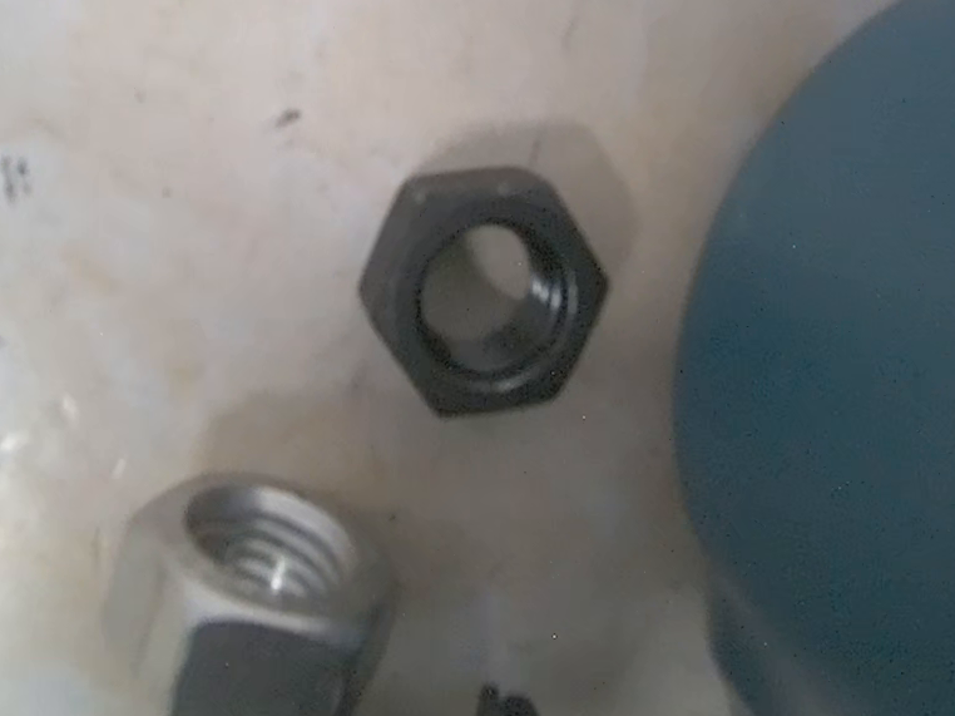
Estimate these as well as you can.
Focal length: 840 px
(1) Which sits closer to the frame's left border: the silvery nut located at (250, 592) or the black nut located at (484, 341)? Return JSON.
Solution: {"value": "the silvery nut"}
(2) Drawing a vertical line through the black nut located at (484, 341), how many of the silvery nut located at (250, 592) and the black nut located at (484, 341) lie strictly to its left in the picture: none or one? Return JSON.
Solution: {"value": "one"}
